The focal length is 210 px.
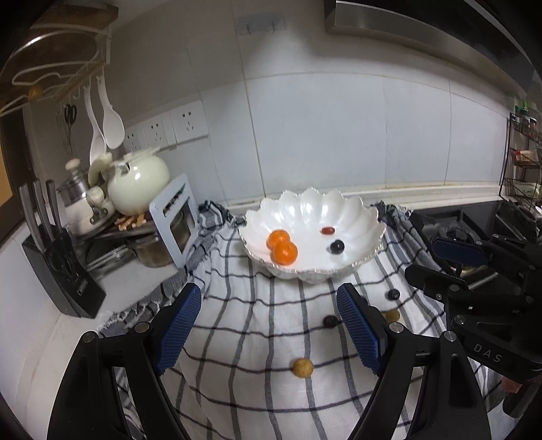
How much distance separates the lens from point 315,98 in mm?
399

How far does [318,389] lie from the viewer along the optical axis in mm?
200

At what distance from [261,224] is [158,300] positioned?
0.885ft

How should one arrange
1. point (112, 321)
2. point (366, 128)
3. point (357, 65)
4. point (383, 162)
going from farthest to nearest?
1. point (383, 162)
2. point (366, 128)
3. point (357, 65)
4. point (112, 321)

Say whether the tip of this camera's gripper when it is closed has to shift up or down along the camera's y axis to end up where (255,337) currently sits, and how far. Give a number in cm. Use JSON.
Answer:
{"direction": "down", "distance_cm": 12.3}

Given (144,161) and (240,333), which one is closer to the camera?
(240,333)

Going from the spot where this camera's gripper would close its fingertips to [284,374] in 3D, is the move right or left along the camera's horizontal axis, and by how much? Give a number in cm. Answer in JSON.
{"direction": "right", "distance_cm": 2.1}

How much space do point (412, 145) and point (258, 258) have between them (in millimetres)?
510

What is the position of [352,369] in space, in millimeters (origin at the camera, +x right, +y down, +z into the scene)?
(111, 183, 213)

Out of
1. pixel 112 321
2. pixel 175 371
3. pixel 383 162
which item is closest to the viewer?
pixel 175 371

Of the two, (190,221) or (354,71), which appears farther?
(190,221)

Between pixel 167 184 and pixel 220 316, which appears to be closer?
pixel 220 316

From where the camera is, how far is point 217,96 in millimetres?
397

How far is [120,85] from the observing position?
0.343 m

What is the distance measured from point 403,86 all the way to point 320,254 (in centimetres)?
48.3

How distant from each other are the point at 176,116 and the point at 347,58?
1.414ft

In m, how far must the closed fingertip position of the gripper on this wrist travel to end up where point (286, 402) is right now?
0.189

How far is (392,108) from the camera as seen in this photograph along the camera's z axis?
392 millimetres

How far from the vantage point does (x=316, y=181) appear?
519 mm

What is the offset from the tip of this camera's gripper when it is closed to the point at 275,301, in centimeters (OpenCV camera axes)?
(1.1, 8.4, 20.2)

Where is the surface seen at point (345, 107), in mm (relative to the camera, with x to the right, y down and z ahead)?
(182, -288, 406)

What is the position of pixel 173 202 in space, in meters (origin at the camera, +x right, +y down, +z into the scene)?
(-0.211, -0.061, 0.429)

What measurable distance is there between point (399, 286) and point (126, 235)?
1.754ft

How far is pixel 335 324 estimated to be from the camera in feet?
0.891

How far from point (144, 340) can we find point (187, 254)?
393mm

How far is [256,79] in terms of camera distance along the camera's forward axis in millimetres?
376

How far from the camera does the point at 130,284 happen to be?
0.409 metres
